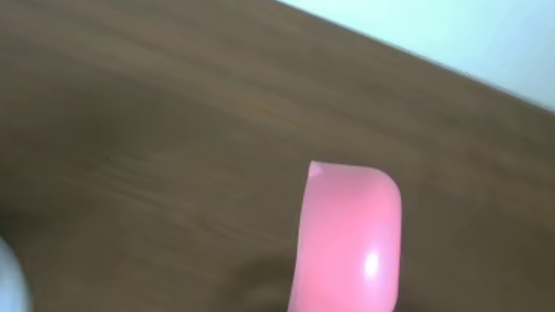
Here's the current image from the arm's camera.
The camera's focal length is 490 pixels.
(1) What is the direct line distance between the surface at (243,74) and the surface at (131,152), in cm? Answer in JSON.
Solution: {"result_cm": 12.0}
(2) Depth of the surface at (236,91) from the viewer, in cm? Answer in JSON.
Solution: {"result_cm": 40.6}
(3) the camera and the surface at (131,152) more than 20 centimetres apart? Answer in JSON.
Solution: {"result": true}
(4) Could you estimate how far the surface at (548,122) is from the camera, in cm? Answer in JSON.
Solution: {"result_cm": 48.9}
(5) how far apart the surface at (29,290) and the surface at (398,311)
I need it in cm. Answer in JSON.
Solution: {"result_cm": 23.6}
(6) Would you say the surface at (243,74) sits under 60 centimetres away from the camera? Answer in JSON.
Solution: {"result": true}
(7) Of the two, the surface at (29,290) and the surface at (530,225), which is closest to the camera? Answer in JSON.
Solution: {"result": "surface at (29,290)"}
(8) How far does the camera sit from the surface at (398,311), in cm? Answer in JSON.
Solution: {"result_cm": 33.4}
